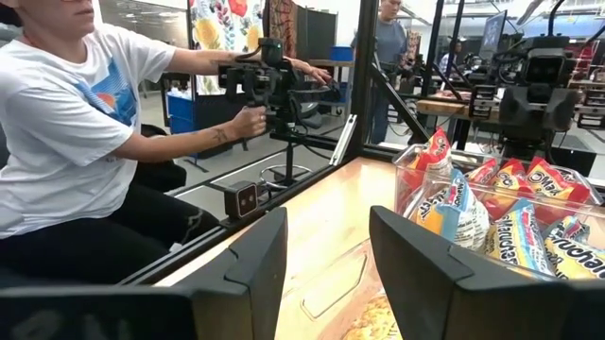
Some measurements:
- What left-right shift would put the TCP in line with the red Maruchan packet at pixel (509, 179)?
1: right: 27.8 cm
2: left: 27.8 cm
- 1: right: 27.8 cm
- Along the gripper's pointing direction, how far is the fingertip plane from the red Maruchan packet at pixel (509, 179)?
1: 58.4 cm
2: 29.6 cm
3: 15.0 cm
4: 7.6 cm
- 2: 29.6 cm
